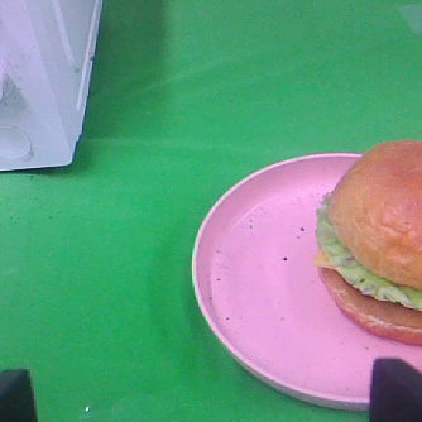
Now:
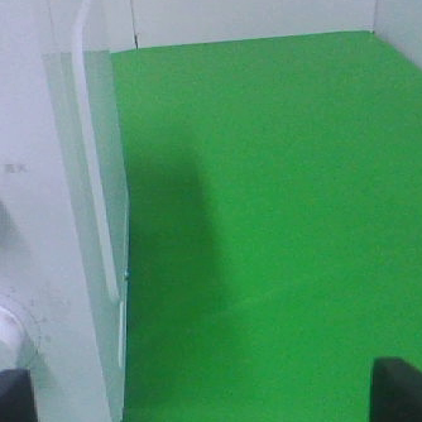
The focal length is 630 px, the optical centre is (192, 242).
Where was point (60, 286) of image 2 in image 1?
[22, 45]
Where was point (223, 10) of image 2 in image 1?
out of view
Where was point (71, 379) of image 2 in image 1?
[38, 106]
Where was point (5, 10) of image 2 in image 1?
out of view
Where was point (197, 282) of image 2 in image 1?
[143, 62]
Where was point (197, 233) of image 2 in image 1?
[151, 27]
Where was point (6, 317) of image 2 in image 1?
out of view
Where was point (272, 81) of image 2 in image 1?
out of view
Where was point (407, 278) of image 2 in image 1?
[294, 60]
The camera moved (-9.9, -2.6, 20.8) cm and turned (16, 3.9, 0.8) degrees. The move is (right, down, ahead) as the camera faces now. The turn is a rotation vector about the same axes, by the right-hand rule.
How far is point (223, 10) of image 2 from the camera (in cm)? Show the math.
In image 1: out of view, so can't triangulate
Estimated depth ≈ 90.2 cm
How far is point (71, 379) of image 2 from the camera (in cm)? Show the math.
In image 1: (38, 106)
Lens distortion: small
With the camera's turn undone = (38, 106) rotated by (-16, -3.9, -0.8) degrees = (-6, 286)
Shift in y = 286 − 379 = -93 px
Pixels from centre = 286 − 242 = 44 px
Depth = (focal length × move down − pixels from centre × move ahead) ÷ shift = (630 × (-2.6) − 44 × 20.8) ÷ (-93) = (-1638 − 915.2) ÷ (-93) = -2553.2 ÷ (-93) = 27.5 cm
